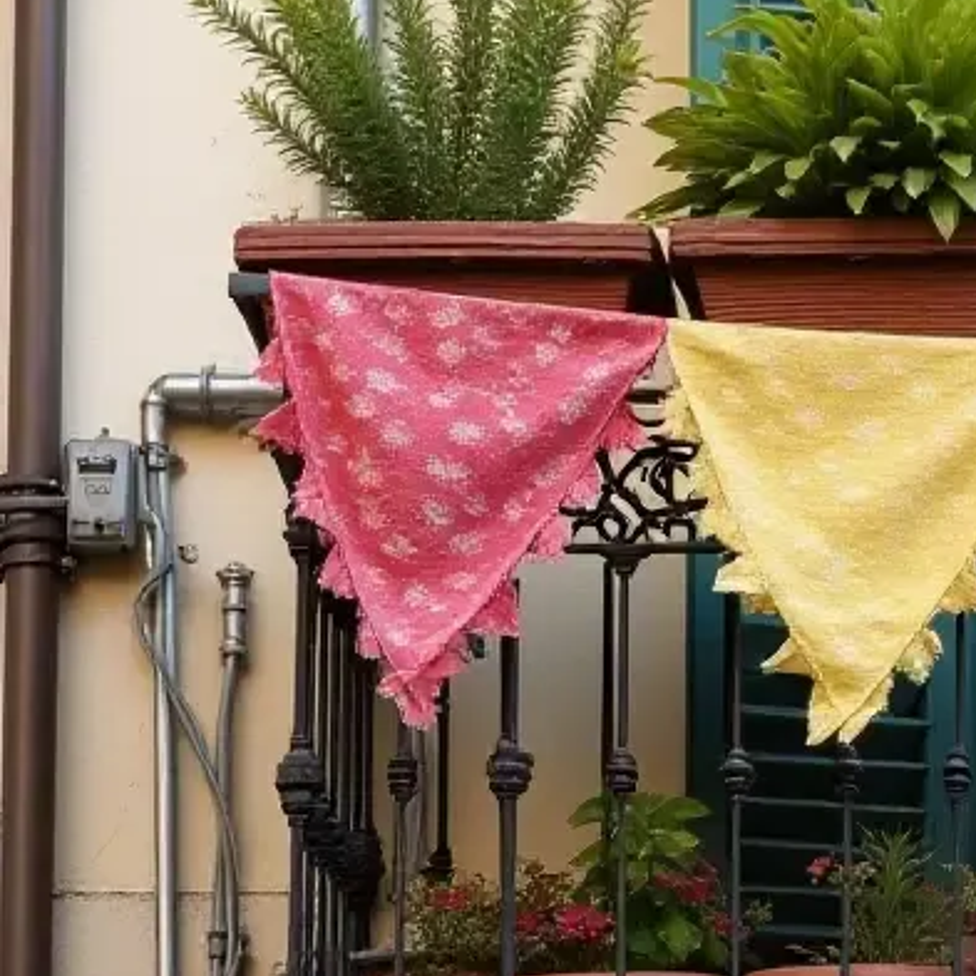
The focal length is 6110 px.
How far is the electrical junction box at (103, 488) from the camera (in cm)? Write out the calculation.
Edges: (103, 434), (103, 557)
Physical span ≈ 17.9 cm
Apparent span = 557 − 434 = 123 px
Distance from the camera = focal length × physical span / apparent span = 6110 × 17.9 / 123 = 889.2 cm
